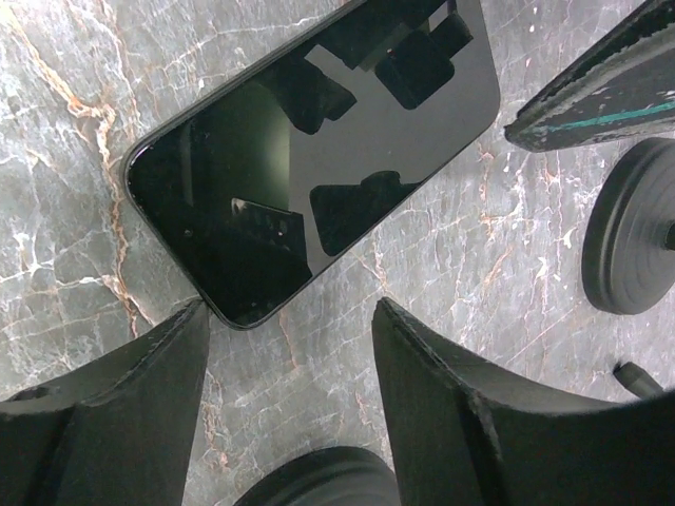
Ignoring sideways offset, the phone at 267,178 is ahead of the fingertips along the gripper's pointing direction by 3 centimeters.
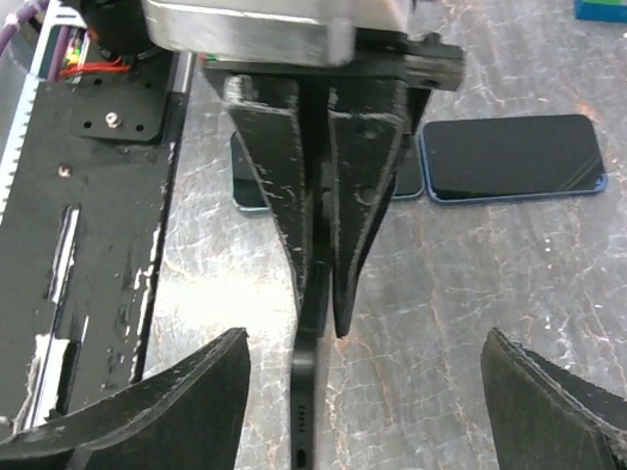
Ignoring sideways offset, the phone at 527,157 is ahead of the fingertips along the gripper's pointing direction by 26 centimeters.
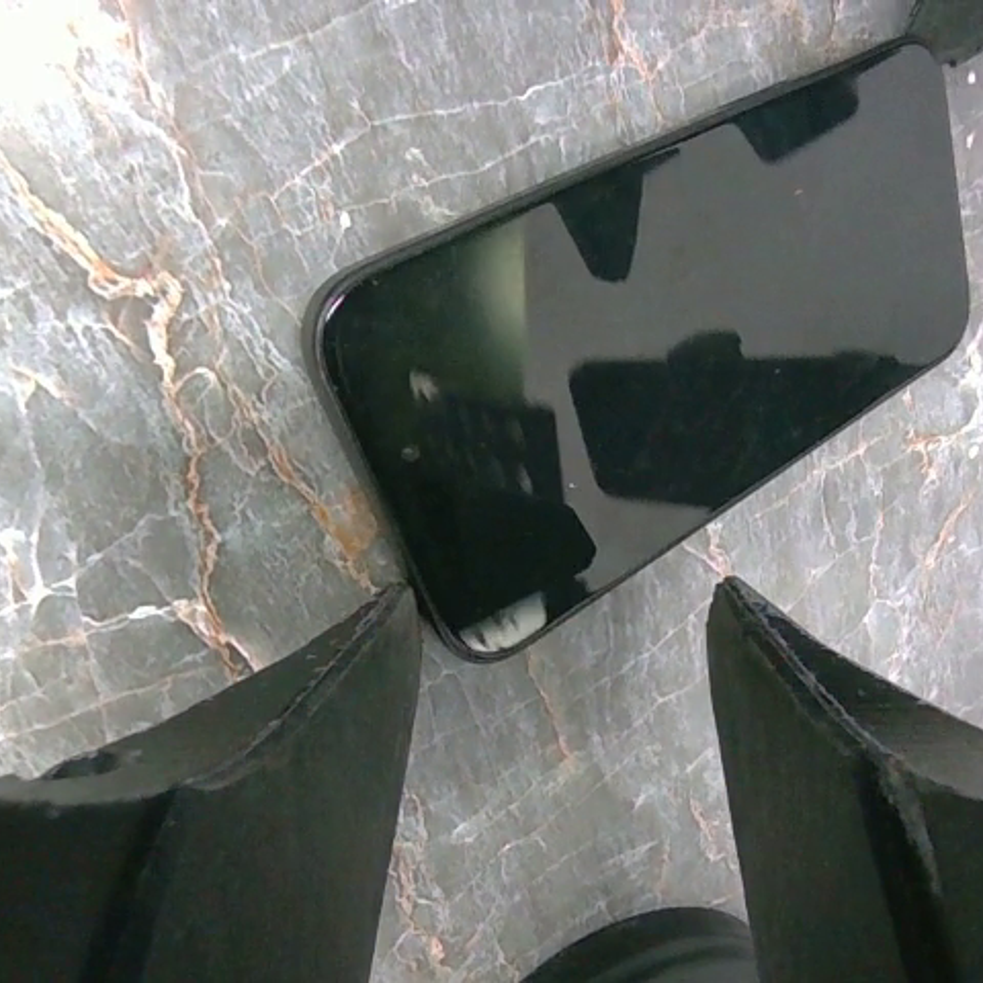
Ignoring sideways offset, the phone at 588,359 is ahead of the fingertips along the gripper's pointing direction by 3 centimeters.
